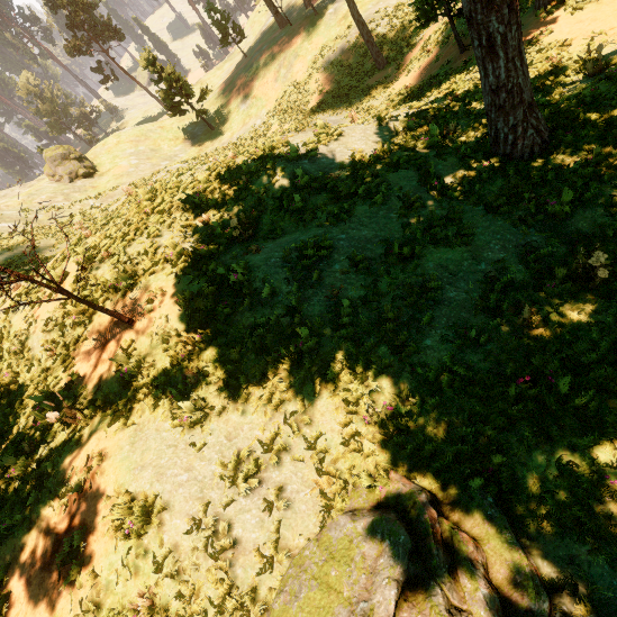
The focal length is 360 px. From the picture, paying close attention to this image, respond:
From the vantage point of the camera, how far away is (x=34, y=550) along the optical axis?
6.99 metres

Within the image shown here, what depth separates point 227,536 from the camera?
5623 millimetres

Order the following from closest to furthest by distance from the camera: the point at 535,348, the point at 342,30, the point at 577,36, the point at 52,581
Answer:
the point at 535,348 < the point at 52,581 < the point at 577,36 < the point at 342,30

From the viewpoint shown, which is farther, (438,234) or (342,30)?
(342,30)

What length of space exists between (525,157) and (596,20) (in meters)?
8.56

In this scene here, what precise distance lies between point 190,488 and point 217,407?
143 centimetres

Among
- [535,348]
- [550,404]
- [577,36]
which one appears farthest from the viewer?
[577,36]

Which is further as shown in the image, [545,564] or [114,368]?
[114,368]

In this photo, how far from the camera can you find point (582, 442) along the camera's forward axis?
485 cm

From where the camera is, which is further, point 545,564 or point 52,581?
point 52,581

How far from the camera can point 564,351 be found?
224 inches

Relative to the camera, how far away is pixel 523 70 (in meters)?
7.39

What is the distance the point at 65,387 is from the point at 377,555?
8631mm

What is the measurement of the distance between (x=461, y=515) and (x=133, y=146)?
45893 mm

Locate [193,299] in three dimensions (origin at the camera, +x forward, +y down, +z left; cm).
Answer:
(842, -20, 261)

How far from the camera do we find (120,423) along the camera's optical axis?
296 inches

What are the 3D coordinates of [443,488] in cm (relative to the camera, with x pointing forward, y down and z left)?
(525, 271, -204)

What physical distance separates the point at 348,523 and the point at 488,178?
329 inches

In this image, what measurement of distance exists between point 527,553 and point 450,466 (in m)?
1.36

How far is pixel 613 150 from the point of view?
7.78 meters

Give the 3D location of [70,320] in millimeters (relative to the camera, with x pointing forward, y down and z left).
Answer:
(10494, 363, 6692)

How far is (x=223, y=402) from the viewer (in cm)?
705

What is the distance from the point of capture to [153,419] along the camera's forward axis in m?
7.37
